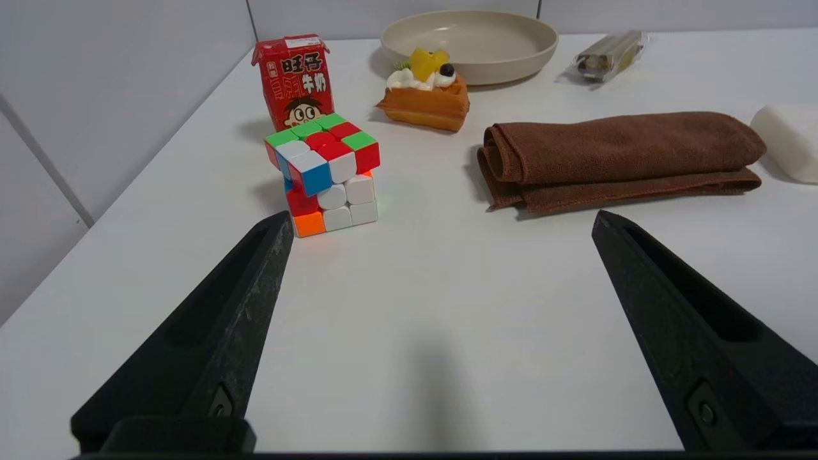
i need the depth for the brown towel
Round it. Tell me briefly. I'd say 28 centimetres.
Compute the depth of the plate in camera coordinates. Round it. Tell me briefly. 55 centimetres.
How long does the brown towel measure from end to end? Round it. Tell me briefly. Somewhere around 20 centimetres.
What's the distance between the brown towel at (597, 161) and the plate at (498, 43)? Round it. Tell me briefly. I'd say 34 centimetres.
